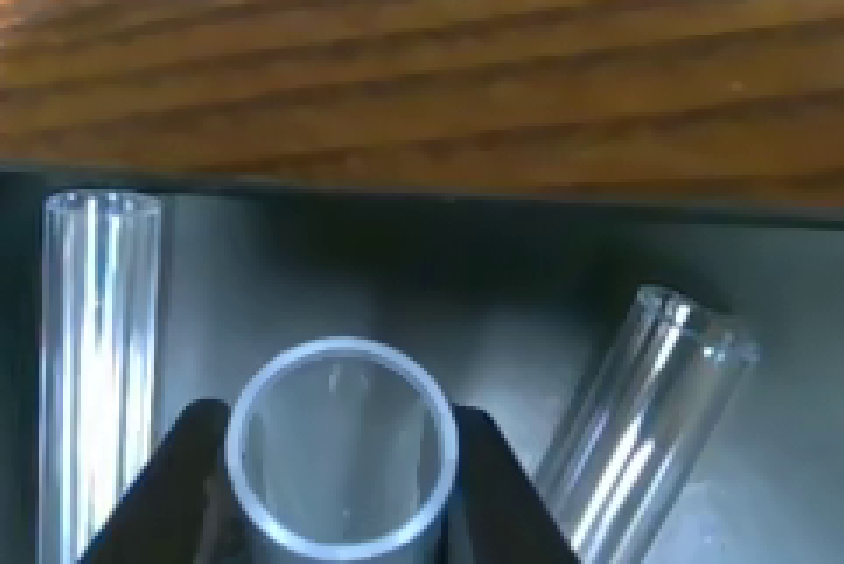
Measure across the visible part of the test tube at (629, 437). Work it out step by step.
Actual span: about 1.8 cm
Opposite edges: (570, 404), (689, 472)
Span in the image = sqrt((689 - 570)^2 + (472 - 404)^2) = 137 px
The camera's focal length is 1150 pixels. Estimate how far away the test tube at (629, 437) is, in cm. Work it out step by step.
Distance = focal length * actual span / span in the image = 1150 * 1.8 / 137 = 15.1 cm
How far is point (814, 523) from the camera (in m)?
0.155
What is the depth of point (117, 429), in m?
0.173
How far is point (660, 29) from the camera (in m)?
0.157
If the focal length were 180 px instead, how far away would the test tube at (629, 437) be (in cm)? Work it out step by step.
Distance = focal length * actual span / span in the image = 180 * 1.8 / 137 = 2.4 cm
